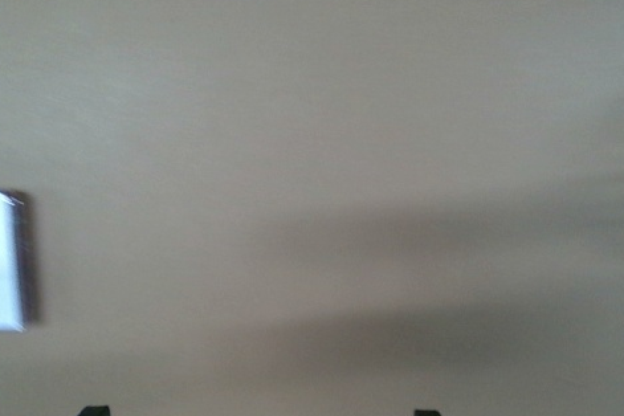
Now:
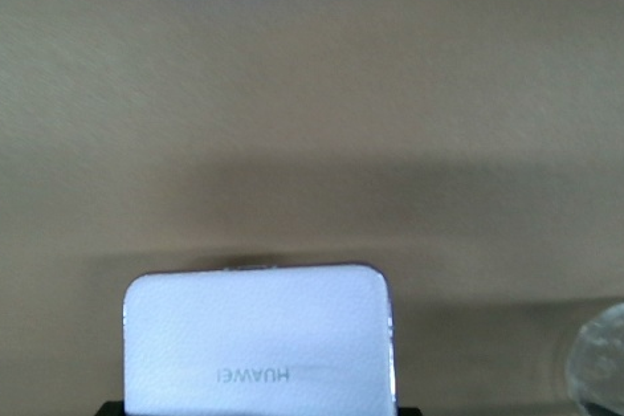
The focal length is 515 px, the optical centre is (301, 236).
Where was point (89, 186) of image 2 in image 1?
[460, 38]
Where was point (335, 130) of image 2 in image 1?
out of view
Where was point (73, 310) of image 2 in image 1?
[453, 118]
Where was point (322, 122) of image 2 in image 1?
out of view
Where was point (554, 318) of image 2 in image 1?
out of view
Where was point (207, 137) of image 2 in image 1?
[528, 0]
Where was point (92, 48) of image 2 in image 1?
out of view
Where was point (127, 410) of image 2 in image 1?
on the gripper
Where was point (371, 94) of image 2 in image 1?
out of view
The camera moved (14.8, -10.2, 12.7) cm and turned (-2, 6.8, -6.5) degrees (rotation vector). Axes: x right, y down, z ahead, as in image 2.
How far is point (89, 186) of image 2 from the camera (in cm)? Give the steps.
In image 1: (460, 38)
Lens distortion: small
With the camera's turn undone = (460, 38) rotated by (2, -6.8, 6.5) degrees = (419, 39)
Parallax in x = 419 - 89 = 330 px
Pixels from centre = 419 - 301 = 118 px
Depth = (focal length × move right - pixels from centre × move ahead) / parallax = (515 × 14.8 - 118 × 12.7) / 330 = (7622 - 1498.6) / 330 = 6123.4 / 330 = 18.6 cm
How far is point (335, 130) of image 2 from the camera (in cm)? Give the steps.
In image 1: out of view, so can't triangulate
Depth ≈ 19.0 cm
